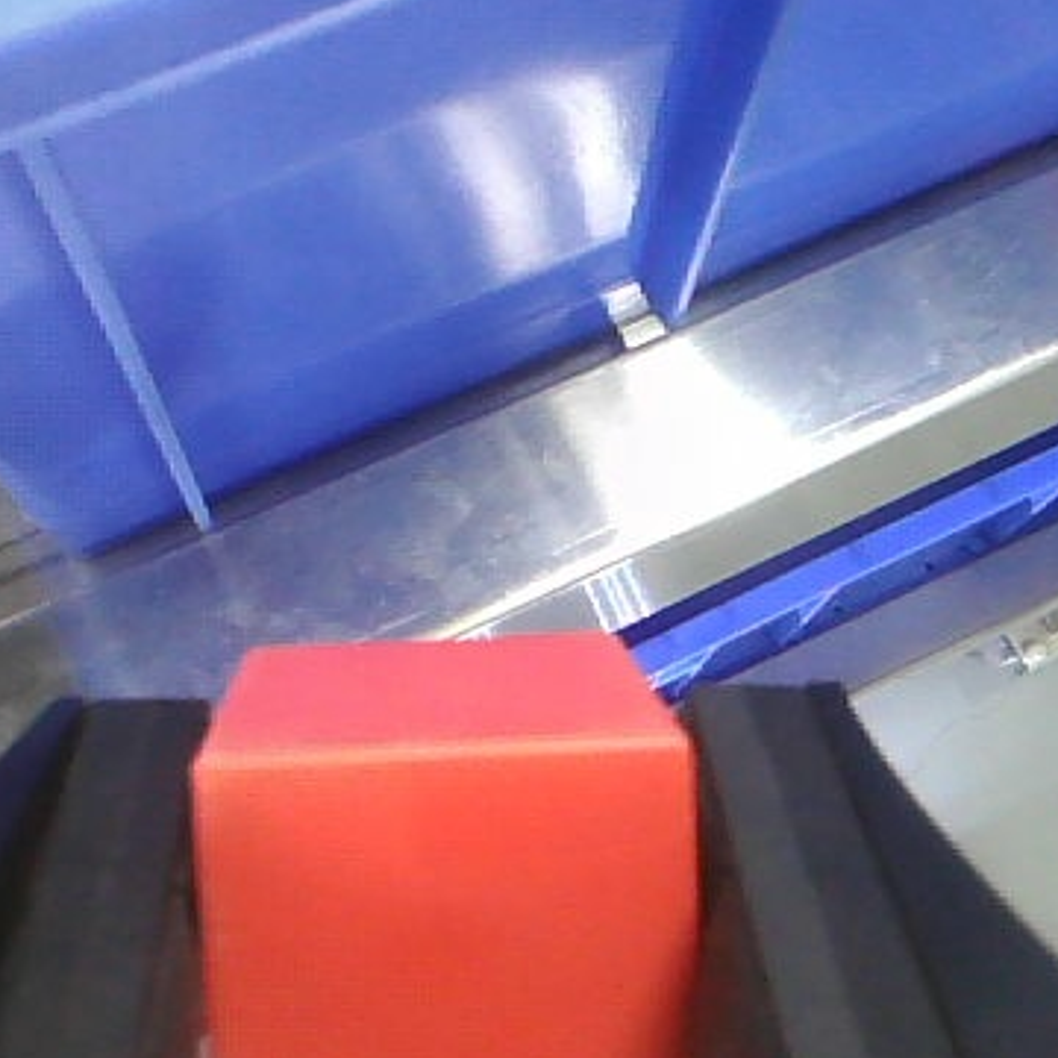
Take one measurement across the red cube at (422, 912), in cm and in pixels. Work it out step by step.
Real size ~ 3.4 cm
Opposite edges: (201, 912), (700, 912)
Size in pixels = 700 - 201 = 499 px
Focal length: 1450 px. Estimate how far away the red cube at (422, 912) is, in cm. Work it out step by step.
Depth = focal length * real size / size in pixels = 1450 * 3.4 / 499 = 9.9 cm
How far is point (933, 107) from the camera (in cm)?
25.9
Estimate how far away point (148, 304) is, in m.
0.20
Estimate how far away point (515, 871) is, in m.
0.10
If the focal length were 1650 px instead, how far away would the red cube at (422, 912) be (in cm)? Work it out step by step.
Depth = focal length * real size / size in pixels = 1650 * 3.4 / 499 = 11.2 cm
